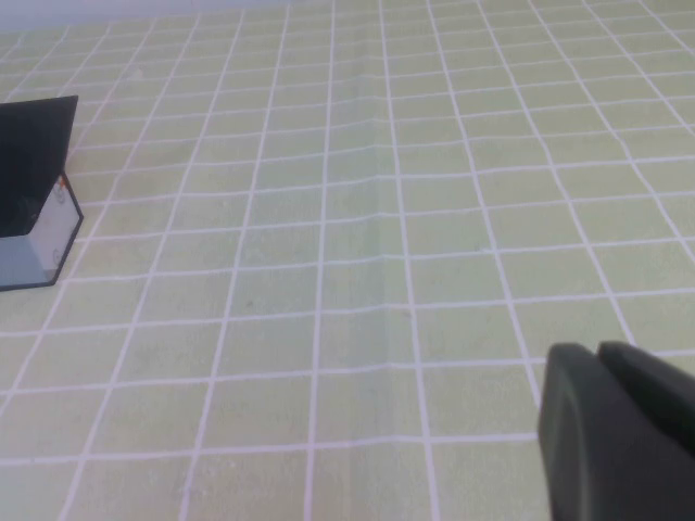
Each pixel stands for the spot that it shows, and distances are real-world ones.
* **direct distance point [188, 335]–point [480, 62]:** 36 centimetres.
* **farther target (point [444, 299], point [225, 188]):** Point [225, 188].
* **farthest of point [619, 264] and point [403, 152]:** Point [403, 152].
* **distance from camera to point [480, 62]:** 55 centimetres.
